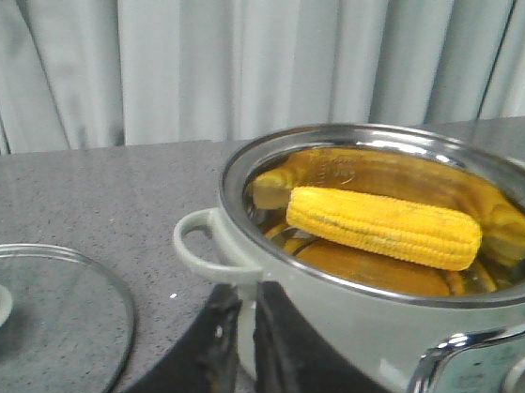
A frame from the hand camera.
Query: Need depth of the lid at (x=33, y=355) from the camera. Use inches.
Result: 14.2 in
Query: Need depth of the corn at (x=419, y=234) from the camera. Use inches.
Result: 14.2 in
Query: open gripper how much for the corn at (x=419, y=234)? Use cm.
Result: 4.7 cm
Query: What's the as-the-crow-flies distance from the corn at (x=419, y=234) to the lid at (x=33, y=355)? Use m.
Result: 0.313 m
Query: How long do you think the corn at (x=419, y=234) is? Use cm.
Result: 15.0 cm
